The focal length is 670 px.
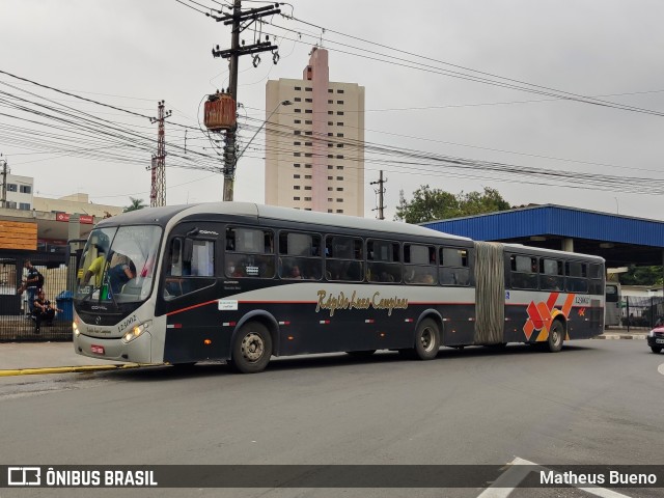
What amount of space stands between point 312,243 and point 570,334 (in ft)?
39.4

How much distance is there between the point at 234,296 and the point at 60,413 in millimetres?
4780

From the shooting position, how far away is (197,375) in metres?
13.0

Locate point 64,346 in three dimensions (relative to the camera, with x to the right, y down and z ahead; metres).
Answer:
(-6.94, 2.52, 17.31)

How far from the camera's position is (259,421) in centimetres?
826

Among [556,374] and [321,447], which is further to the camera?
[556,374]

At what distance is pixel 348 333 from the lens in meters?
15.3

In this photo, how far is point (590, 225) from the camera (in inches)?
1369

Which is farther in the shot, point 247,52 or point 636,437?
point 247,52

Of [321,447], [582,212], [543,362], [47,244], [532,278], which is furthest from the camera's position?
[47,244]

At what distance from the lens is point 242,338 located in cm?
1306

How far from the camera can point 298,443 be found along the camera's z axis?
23.3 ft

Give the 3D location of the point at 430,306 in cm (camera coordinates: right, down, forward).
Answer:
(259, 152, 1756)

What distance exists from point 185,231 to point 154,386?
112 inches

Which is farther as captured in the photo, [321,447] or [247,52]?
[247,52]

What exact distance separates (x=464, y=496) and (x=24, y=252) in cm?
2925

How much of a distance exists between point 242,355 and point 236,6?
1383cm

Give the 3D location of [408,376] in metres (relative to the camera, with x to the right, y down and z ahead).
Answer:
(1.57, 2.61, 13.68)

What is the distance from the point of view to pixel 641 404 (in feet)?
35.5

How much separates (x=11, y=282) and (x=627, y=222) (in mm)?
30780

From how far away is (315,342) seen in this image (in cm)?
1453

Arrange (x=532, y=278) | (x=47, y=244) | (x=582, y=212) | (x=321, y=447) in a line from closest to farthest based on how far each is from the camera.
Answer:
1. (x=321, y=447)
2. (x=532, y=278)
3. (x=582, y=212)
4. (x=47, y=244)

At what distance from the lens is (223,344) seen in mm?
12664
